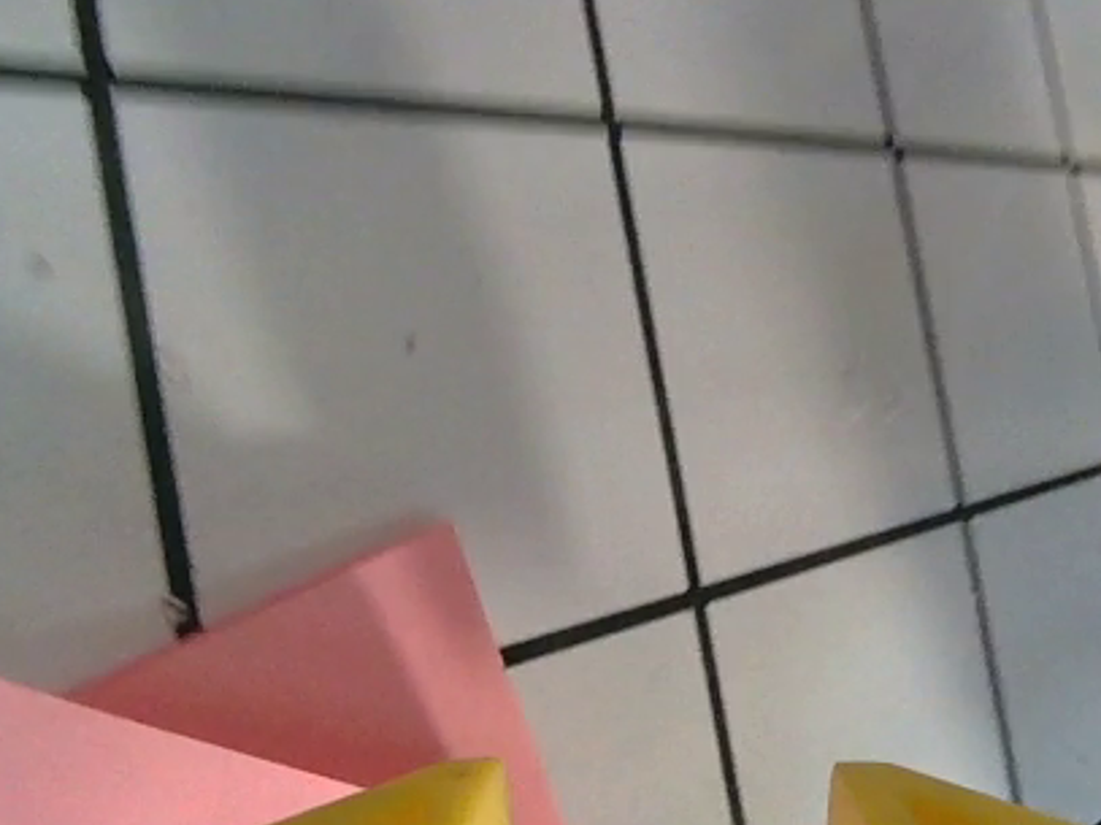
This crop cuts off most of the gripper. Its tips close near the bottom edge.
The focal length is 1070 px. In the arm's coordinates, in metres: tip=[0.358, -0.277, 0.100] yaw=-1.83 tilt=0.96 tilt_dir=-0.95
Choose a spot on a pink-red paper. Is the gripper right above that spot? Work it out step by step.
Pink-red paper: pixel (44, 796)
Spot straight below the gripper: (264, 750)
Error right in the picture ≈ -0.029 m
Error up in the picture ≈ -0.005 m
Picture right, in the arm's axes = (cos(yaw), sin(yaw)) = (cos(-1.83), sin(-1.83)) = (-0.256, -0.967)
Picture up, in the arm's axes = (-sin(yaw), cos(yaw)) = (0.967, -0.256)
Move = error right * picture right + error up * picture up = -0.029 * (-0.256, -0.967) + (-0.005) * (0.967, -0.256) = (0.003, 0.029) m
Target = tip + move = (0.358, -0.277) + (0.003, 0.029) = (0.361, -0.248) m
Length of the move = sqrt(0.003^2 + 0.029^2) = 0.029 m
Lined up (within 0.02 m)? 0.029 >= 0.02, so no
